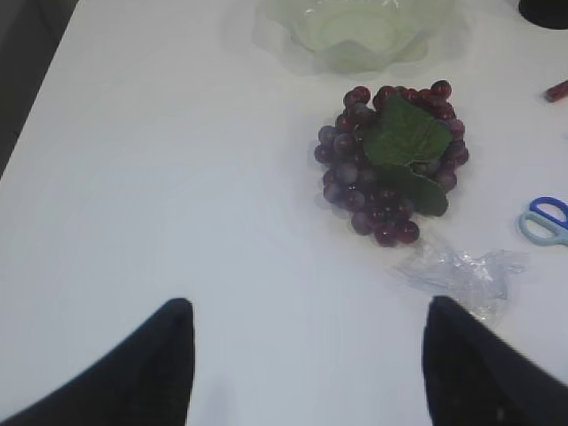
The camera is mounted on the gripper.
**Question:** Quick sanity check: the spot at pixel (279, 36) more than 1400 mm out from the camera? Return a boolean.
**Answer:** false

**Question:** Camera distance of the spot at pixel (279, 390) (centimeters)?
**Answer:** approximately 34.9 cm

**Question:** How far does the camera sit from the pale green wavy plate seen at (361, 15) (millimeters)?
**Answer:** approximately 601 mm

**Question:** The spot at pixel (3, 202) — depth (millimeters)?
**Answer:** approximately 462 mm

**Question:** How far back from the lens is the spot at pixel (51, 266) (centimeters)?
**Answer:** approximately 41.9 cm

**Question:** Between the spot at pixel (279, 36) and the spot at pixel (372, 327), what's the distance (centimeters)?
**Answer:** approximately 37.4 cm

